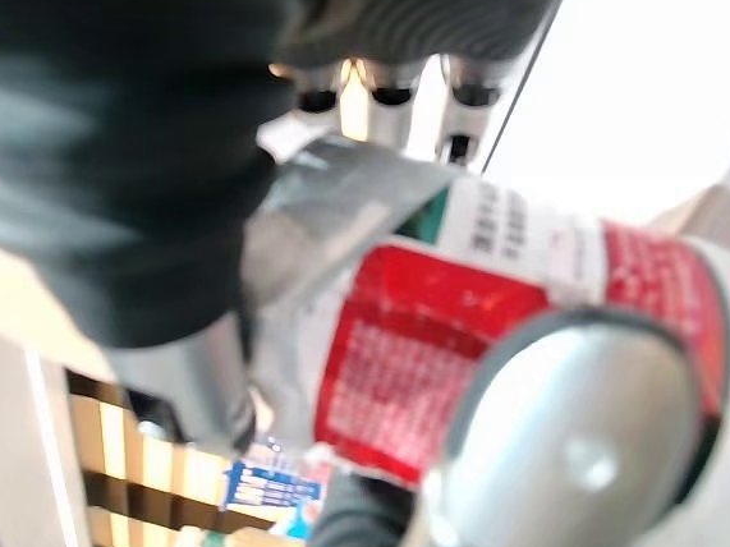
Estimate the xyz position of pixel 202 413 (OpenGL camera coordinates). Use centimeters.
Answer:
(-3.1, -2.7, -7.4)

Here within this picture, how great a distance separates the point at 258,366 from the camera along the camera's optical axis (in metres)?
0.075

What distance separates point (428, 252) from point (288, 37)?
0.137ft

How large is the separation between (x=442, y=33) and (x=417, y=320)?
0.173 feet

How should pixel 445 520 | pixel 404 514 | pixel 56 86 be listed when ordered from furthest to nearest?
pixel 404 514 → pixel 445 520 → pixel 56 86

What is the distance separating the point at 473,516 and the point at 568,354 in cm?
2.8

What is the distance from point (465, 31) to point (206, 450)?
0.314 feet

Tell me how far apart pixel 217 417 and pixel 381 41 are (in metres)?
0.078

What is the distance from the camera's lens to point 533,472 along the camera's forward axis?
0.059m

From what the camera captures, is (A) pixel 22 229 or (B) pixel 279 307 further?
(B) pixel 279 307

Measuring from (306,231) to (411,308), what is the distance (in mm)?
25

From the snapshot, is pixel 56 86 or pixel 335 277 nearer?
pixel 56 86

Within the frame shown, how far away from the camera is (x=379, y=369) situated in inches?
2.89

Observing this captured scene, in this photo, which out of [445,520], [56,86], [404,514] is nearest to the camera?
[56,86]

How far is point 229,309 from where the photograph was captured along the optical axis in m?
0.066

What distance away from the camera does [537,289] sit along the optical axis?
7.4 centimetres

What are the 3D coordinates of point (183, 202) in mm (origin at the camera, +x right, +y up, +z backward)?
(-24, 9, -51)

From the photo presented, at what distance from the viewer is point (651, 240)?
0.271ft

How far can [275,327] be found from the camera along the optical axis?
0.236ft

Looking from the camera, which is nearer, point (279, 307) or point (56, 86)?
point (56, 86)

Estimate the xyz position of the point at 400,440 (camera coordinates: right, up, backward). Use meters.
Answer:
(0.007, -0.032, -0.077)

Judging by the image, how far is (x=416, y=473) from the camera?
7.9 cm

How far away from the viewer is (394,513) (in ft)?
0.345
